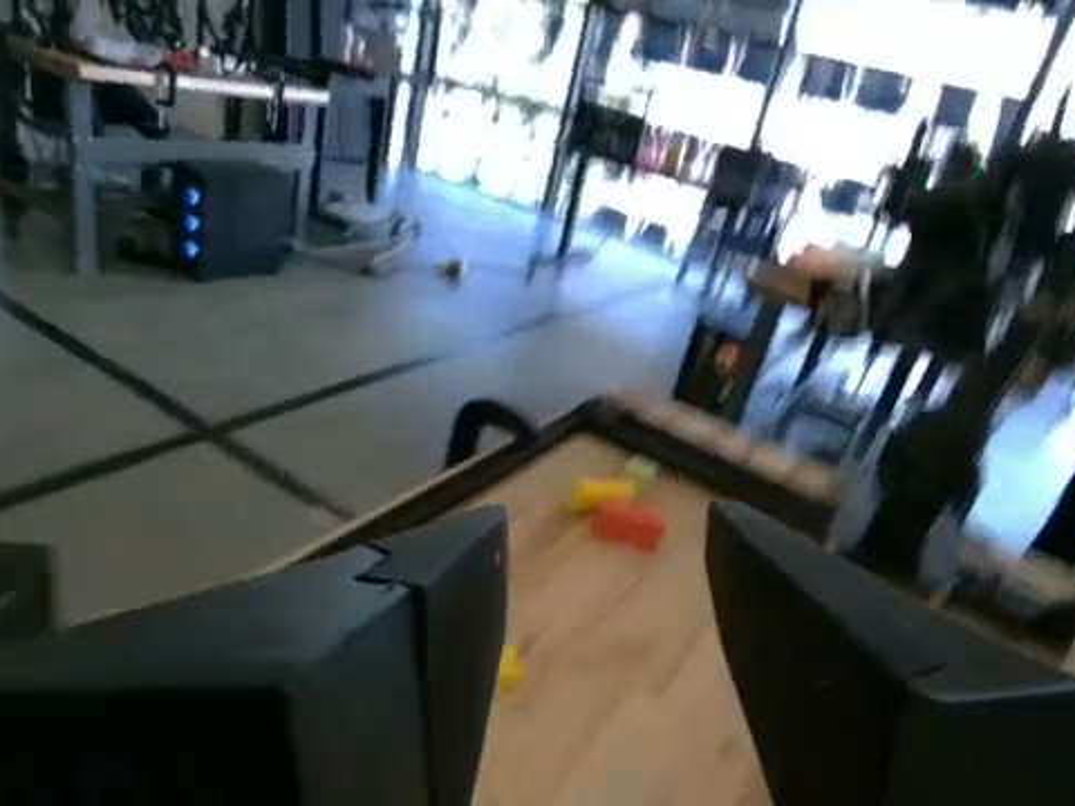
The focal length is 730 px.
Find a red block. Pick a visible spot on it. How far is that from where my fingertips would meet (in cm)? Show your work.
Where the fingertips would meet: at (609, 537), depth ≈ 11.0 cm
Red block: at (628, 522), depth ≈ 68.0 cm
Ahead = object depth - fingertip depth = 68.0 - 11.0 = 57.0 cm
Right of the fingertips ≈ 7.0 cm
Down from the fingertips ≈ 8.6 cm
Distance = √(ahead² + right² + down²) = √(57.0² + 7.0² + 8.6²) = 58.1 cm
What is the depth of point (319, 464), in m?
2.25
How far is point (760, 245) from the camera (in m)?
4.30
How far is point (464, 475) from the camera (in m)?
0.70
